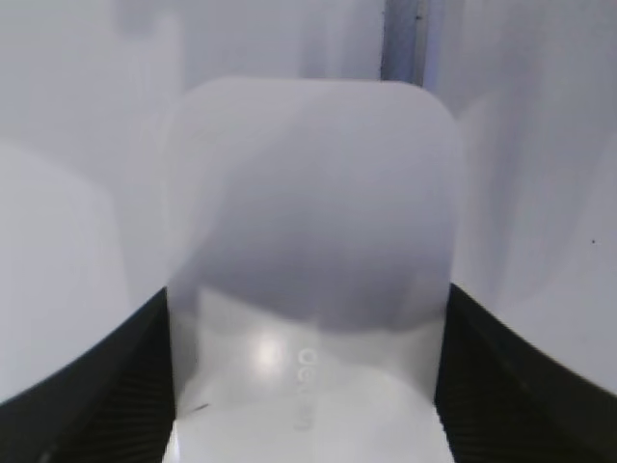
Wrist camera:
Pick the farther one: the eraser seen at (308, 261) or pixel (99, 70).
pixel (99, 70)

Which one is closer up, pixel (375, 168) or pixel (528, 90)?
pixel (375, 168)

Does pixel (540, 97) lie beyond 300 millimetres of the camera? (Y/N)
N

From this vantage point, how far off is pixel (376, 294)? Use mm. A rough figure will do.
105

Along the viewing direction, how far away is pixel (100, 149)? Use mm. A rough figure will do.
156

